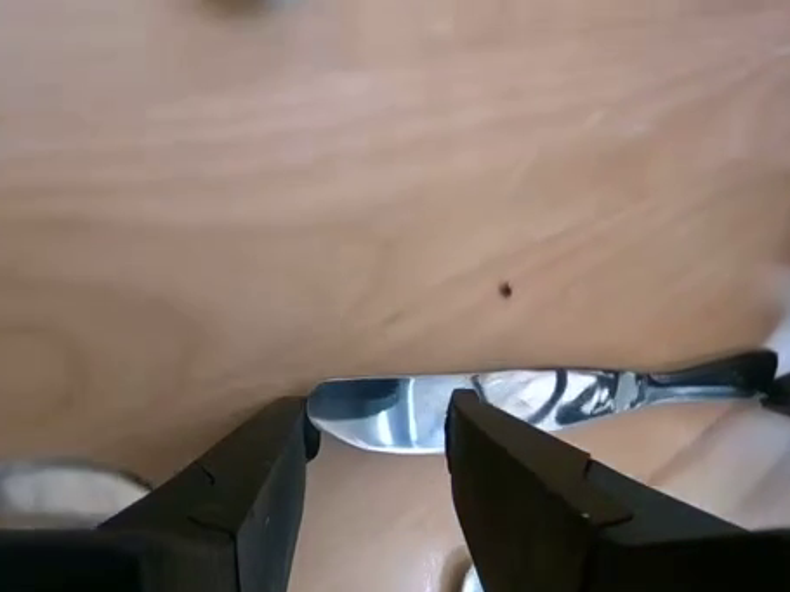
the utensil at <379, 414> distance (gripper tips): 0.002 meters
